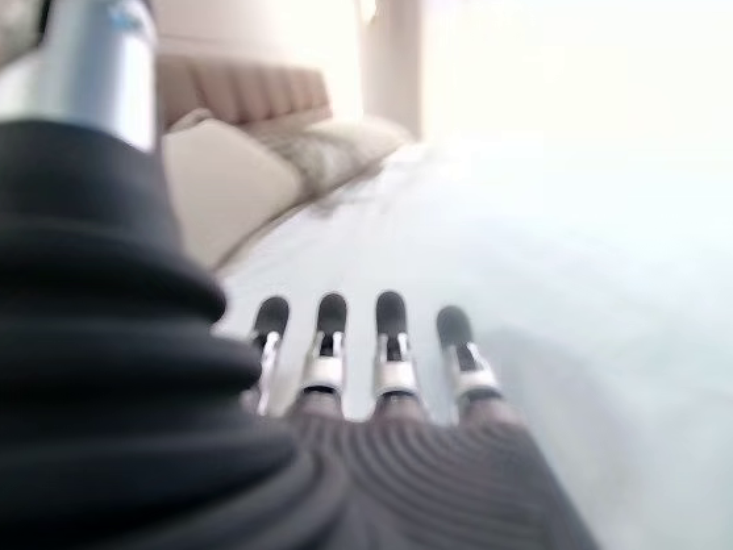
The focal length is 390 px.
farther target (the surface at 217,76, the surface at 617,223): surface at 217,76
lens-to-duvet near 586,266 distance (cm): 42.6
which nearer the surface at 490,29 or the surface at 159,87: surface at 159,87
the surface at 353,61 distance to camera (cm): 259.5
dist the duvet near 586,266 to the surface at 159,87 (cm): 104.7
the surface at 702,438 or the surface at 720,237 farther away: surface at 720,237
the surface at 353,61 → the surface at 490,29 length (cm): 92.1
